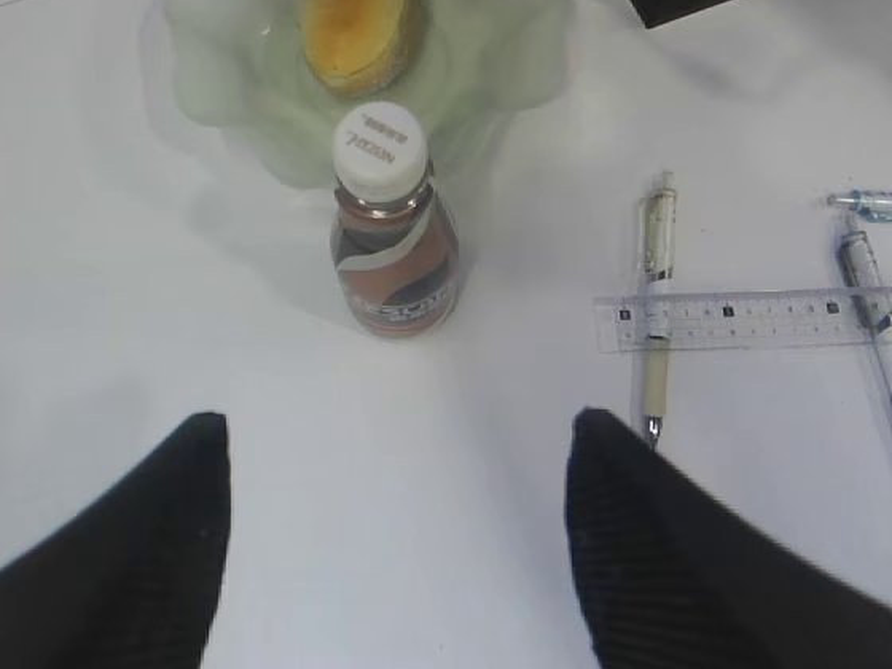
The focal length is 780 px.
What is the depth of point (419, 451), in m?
0.384
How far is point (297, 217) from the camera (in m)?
0.435
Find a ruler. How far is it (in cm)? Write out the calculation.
Pixel: (802, 317)
Edges: (596, 325), (859, 316)
Size in the image = √((859 - 596)² + (325 - 316)²) = 263 px
Physical size ≈ 12.7 cm
Depth = focal length · physical size / size in the image = 780 · 12.7 / 263 = 37.7 cm
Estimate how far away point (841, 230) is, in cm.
41.2
